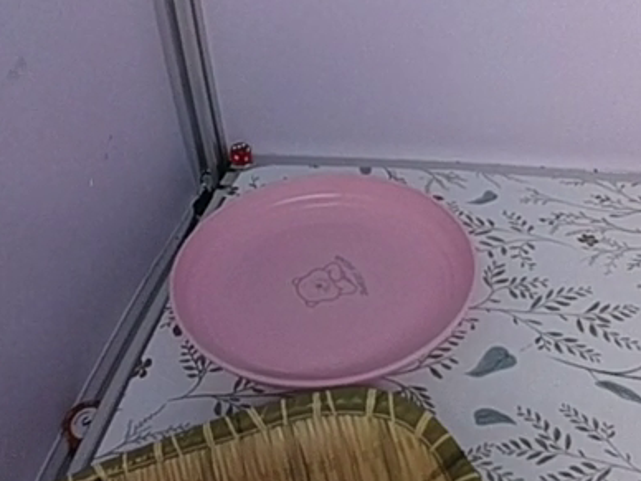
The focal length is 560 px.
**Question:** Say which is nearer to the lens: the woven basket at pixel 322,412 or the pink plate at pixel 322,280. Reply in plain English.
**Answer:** In the depth comparison of the woven basket at pixel 322,412 and the pink plate at pixel 322,280, the closer one is the woven basket.

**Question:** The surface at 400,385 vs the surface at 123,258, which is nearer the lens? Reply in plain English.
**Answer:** Of the surface at 400,385 and the surface at 123,258, the lower depth value goes to the surface at 400,385.

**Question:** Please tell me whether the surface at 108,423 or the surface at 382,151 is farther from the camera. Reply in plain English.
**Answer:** Between the surface at 108,423 and the surface at 382,151, the one lying at greater depth is the surface at 382,151.

